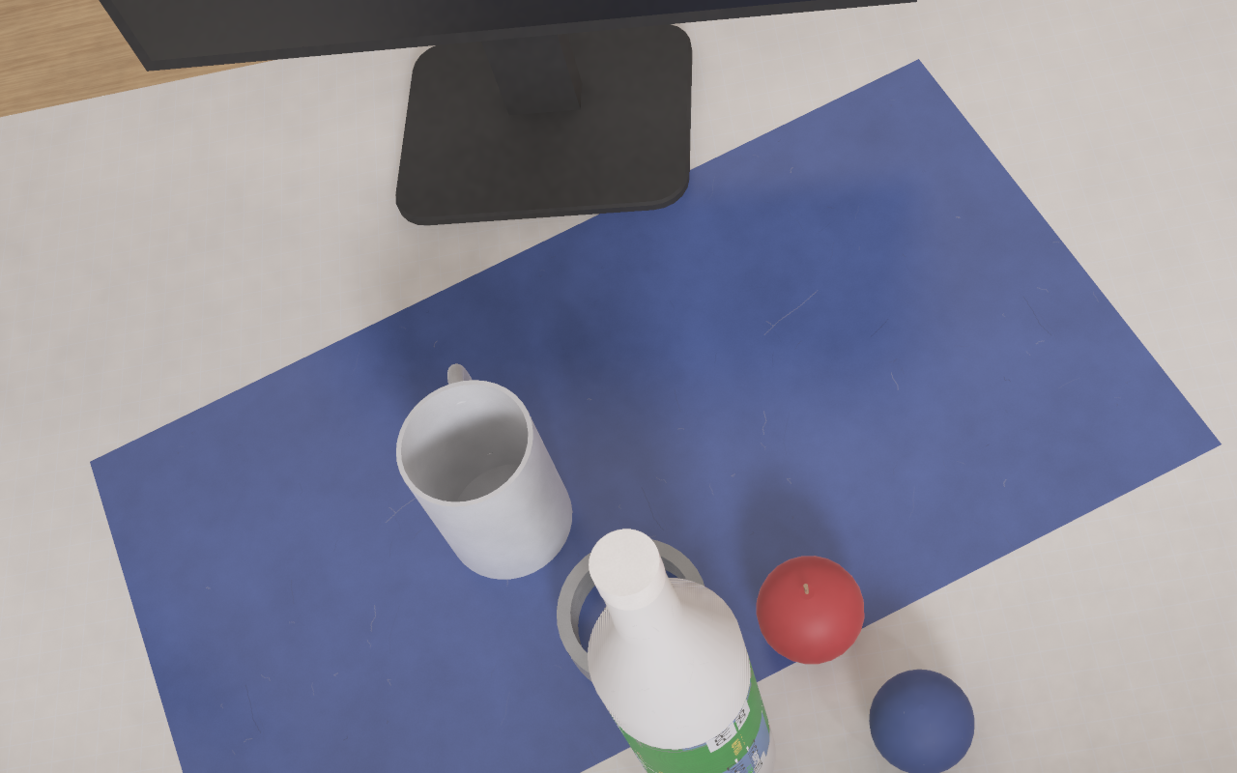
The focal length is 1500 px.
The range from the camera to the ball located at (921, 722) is 81.7cm.
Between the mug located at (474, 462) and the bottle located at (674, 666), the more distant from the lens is the mug.
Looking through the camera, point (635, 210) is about 108.1cm away.
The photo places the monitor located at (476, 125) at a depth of 113.6cm.
